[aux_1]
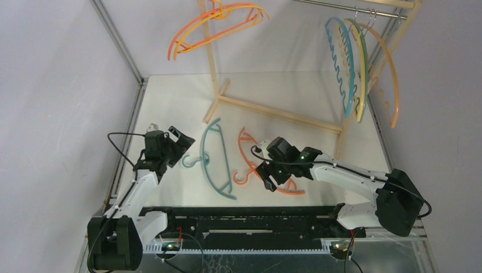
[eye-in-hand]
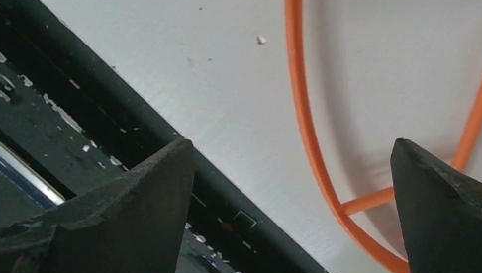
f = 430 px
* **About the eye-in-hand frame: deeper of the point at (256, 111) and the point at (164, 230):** The point at (256, 111)
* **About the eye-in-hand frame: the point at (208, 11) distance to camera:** 7.9 inches
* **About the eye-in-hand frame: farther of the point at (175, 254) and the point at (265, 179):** The point at (265, 179)
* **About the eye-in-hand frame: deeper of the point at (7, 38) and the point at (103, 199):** The point at (7, 38)
